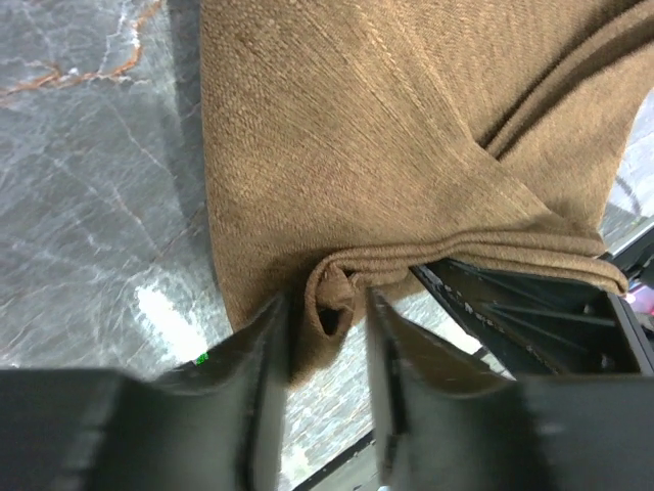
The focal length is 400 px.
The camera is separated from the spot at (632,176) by 303 mm.
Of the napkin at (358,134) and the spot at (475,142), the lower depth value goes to the napkin at (358,134).
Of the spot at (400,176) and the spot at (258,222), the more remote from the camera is the spot at (400,176).
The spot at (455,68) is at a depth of 141 mm.
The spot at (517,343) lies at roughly 143 mm from the camera.
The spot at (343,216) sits 145 mm from the camera.
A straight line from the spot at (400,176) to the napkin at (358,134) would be 27 mm long.
